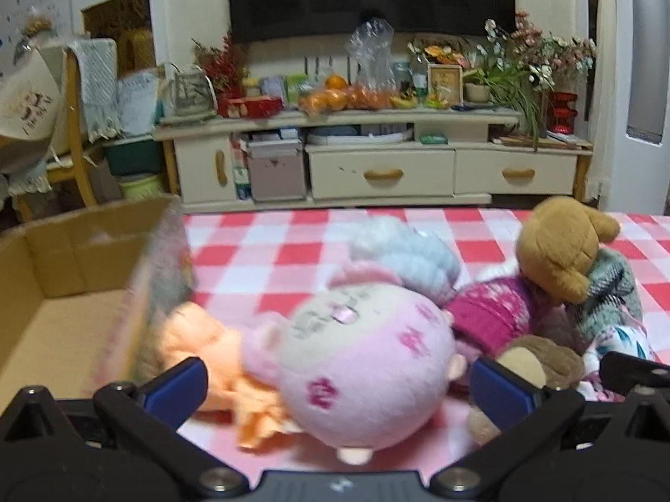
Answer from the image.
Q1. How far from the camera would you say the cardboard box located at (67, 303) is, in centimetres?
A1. 36.8 centimetres.

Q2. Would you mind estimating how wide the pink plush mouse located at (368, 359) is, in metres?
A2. 0.098 metres.

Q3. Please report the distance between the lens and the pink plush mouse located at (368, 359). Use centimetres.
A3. 19.0 centimetres.

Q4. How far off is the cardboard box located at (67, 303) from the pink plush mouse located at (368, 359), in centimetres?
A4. 35.9 centimetres.

